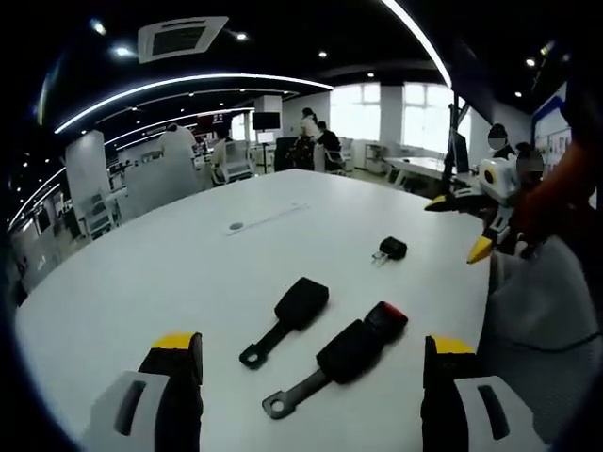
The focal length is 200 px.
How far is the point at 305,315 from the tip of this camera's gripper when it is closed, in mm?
142

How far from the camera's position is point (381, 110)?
3.871m

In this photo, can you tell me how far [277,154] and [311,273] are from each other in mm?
2968

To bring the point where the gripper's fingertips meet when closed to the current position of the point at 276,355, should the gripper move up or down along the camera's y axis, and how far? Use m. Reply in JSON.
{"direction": "down", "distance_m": 0.084}

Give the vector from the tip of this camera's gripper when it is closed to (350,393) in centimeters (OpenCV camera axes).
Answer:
(4.0, 10.9, 5.6)

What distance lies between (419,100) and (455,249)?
468.2 cm

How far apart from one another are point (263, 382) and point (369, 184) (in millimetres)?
920

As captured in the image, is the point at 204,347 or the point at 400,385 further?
the point at 204,347

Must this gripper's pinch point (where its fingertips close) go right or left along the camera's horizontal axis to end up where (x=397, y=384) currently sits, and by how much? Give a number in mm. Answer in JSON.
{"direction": "right", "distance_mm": 96}

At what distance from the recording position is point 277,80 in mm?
4247

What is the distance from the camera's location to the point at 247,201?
0.731 meters

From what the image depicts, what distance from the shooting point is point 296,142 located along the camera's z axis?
9.368 feet

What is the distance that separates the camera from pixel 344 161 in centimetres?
413.1

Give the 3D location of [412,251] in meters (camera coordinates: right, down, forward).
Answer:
(0.225, 0.023, 0.408)

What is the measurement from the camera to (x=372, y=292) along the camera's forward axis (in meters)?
0.311

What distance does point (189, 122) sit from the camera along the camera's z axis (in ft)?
16.438

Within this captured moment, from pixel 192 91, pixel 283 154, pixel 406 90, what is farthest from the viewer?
pixel 192 91

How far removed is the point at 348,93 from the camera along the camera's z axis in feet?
13.981

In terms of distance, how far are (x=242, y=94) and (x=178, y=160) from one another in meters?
6.026

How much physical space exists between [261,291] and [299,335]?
0.358 feet

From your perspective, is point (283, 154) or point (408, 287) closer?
point (408, 287)

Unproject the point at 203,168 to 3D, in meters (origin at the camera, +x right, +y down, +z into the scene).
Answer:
(-1.695, -1.158, 2.659)

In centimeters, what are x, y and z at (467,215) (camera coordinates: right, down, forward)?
(61.3, -10.4, 60.4)

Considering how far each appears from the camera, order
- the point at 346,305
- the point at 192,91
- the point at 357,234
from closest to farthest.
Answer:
1. the point at 346,305
2. the point at 357,234
3. the point at 192,91

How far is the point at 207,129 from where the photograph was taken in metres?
2.885

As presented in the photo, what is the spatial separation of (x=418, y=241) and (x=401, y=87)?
4913 millimetres

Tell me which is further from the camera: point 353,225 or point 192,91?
point 192,91
